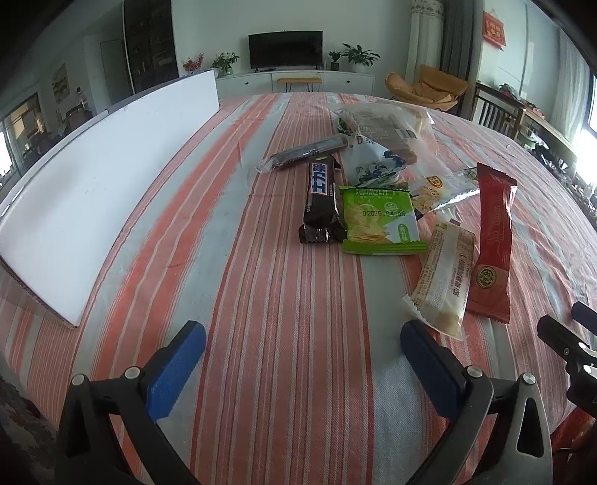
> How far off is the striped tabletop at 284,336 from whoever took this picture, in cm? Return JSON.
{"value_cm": 11.3}
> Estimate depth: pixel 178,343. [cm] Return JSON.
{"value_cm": 8.2}
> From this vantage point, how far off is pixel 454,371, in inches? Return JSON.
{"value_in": 2.4}
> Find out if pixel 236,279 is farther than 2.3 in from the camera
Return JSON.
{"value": true}
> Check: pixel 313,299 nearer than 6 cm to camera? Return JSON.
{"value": false}
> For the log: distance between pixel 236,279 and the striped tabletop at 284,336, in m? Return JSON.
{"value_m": 0.046}
